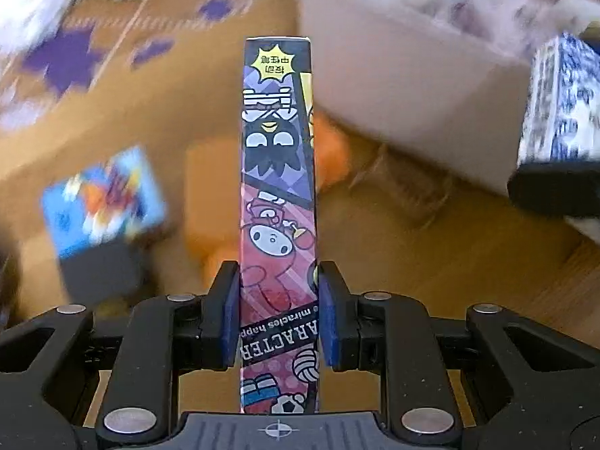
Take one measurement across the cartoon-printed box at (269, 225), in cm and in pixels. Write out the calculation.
True span ≈ 2.0 cm
Edge pixels: (240, 226), (314, 225)
Span in pixels = √((314 - 240)² + (226 - 225)²) = 74 px
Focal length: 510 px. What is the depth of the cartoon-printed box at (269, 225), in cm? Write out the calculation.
Distance from the camera = focal length · true span / span in pixels = 510 · 2.0 / 74 = 13.8 cm
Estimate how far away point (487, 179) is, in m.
0.273
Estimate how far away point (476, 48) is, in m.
0.194
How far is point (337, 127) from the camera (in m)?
0.312
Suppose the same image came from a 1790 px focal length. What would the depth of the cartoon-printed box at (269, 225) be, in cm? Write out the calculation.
Distance from the camera = focal length · true span / span in pixels = 1790 · 2.0 / 74 = 48.4 cm
